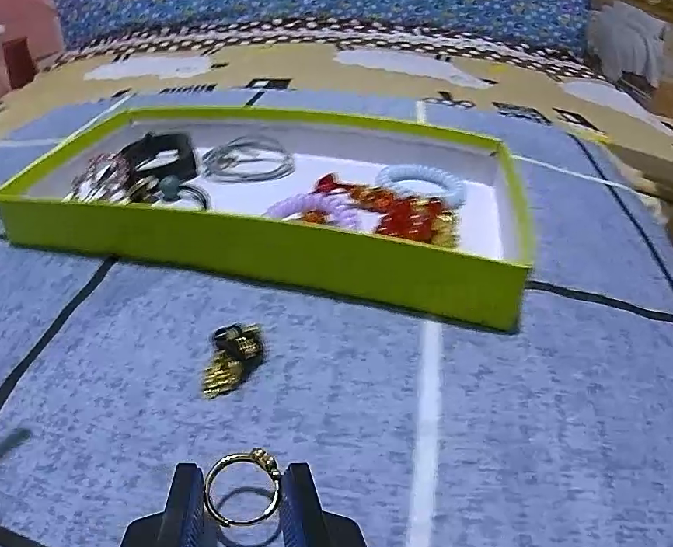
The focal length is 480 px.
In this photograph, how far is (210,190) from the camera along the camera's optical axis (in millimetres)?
280

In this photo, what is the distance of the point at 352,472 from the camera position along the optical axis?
13.8 cm

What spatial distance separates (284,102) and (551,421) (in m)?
0.366

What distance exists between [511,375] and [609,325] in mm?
72

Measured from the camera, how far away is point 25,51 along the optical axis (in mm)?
1156

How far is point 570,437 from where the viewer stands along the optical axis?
0.152 m

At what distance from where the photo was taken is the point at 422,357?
179 mm

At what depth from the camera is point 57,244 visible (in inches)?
8.92

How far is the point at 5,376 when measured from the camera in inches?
6.09

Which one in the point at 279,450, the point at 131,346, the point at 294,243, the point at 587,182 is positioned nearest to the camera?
the point at 279,450

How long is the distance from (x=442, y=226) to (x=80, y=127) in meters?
0.373

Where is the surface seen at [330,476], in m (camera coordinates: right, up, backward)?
(0.000, -0.061, -0.136)

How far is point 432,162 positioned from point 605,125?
0.677 meters

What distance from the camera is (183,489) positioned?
9.6cm

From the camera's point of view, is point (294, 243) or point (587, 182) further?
point (587, 182)

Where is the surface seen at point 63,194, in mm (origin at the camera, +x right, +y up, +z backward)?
(-178, 60, -280)

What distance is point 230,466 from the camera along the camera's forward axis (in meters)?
0.136

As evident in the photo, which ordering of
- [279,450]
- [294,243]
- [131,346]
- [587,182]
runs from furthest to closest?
[587,182] → [294,243] → [131,346] → [279,450]

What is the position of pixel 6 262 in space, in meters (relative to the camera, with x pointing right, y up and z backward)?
(-0.181, 0.013, -0.221)

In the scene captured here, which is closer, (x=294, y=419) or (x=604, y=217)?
(x=294, y=419)

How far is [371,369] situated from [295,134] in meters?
0.203

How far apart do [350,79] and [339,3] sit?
670mm

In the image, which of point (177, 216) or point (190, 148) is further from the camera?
point (190, 148)
